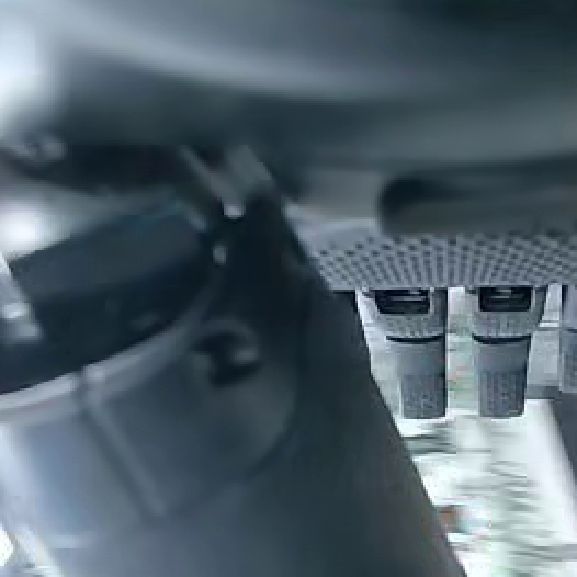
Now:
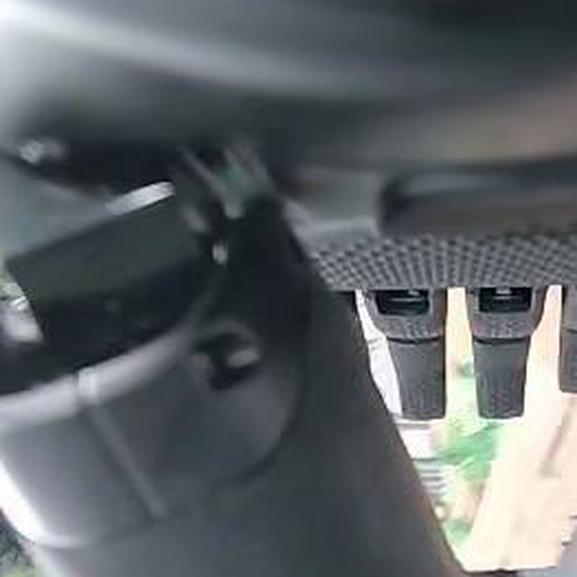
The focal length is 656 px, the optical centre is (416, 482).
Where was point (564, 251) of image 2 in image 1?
on the gripper
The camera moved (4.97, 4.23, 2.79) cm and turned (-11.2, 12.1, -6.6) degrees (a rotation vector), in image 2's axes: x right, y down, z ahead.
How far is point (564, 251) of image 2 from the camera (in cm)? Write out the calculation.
Same point in image 1: it moves with the camera, so can't triangulate
Depth by eye ≈ 8.0 cm
